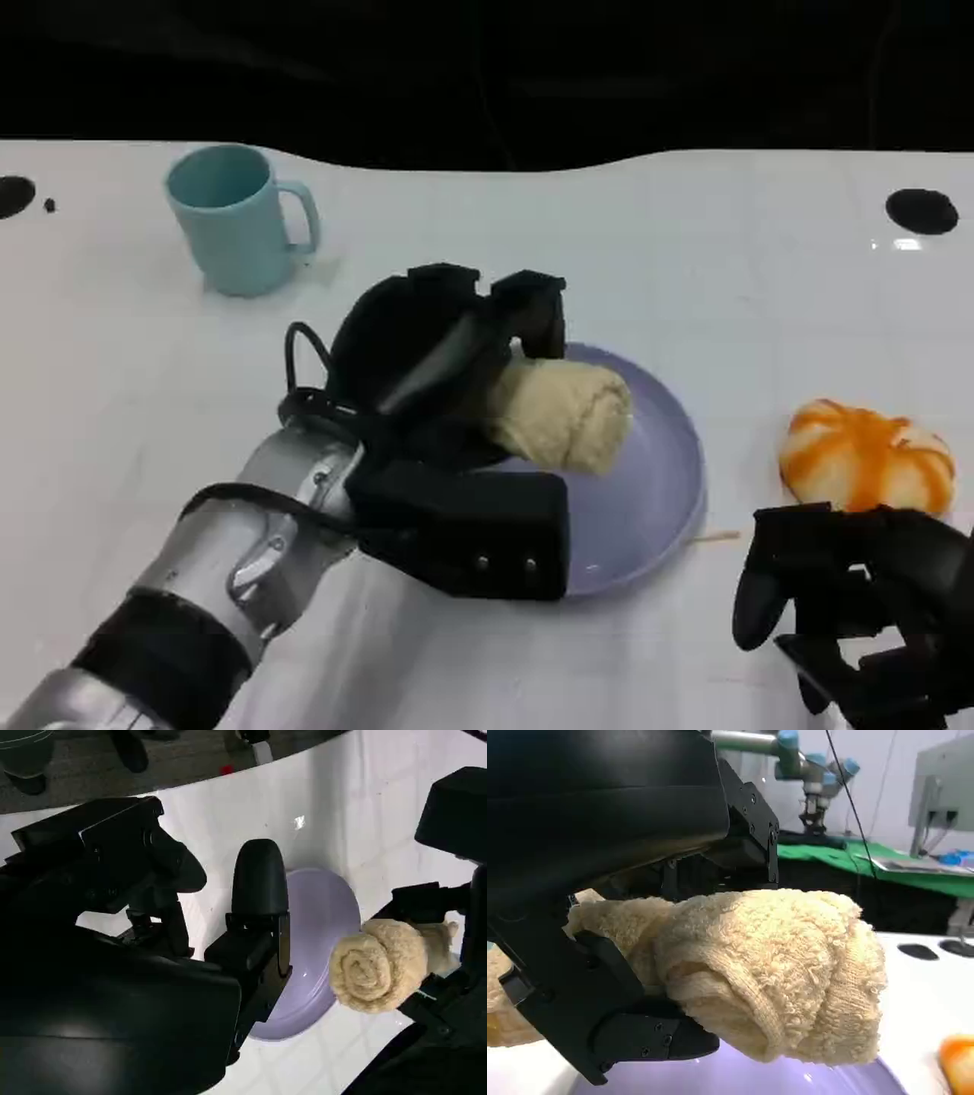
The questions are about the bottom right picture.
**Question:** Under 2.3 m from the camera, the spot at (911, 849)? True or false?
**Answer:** true

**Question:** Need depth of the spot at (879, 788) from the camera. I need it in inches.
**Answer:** 61.4 in

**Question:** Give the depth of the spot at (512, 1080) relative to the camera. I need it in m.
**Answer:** 0.195 m

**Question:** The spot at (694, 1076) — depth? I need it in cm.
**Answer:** 20.1 cm

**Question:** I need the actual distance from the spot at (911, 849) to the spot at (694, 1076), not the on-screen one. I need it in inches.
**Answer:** 58.9 in

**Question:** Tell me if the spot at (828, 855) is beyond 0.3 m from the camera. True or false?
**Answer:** true

